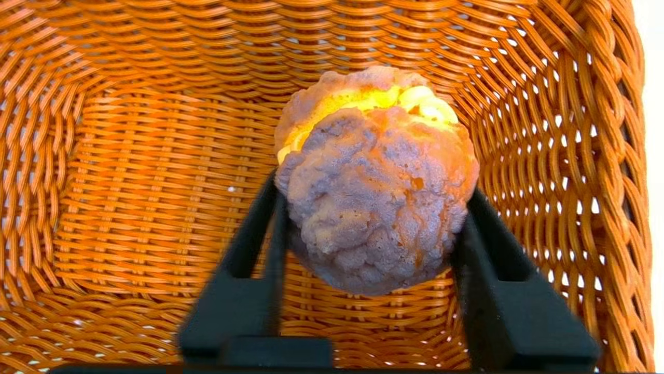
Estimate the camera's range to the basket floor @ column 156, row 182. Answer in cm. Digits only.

19.2

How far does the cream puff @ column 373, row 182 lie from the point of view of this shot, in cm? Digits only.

10.4

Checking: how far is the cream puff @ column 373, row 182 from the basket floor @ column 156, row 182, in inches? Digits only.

5.7

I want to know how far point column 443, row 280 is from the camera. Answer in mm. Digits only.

178

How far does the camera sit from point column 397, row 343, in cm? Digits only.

16.7

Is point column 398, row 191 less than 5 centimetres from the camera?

No

